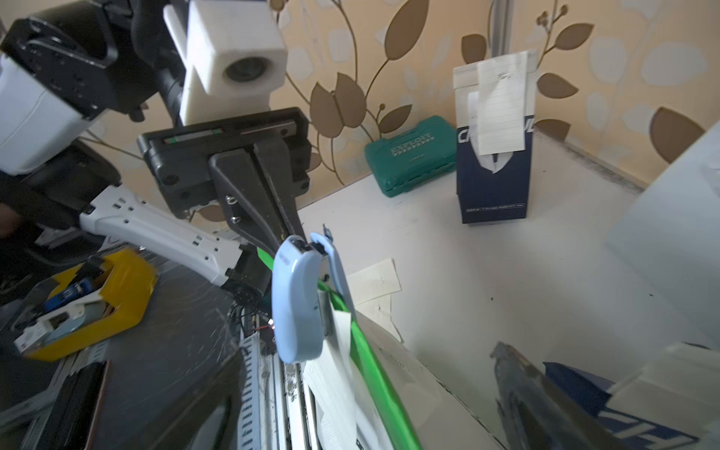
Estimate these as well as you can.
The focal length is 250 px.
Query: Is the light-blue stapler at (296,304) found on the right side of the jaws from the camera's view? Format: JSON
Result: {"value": false}
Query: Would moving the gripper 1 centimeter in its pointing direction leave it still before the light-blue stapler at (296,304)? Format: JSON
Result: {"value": true}
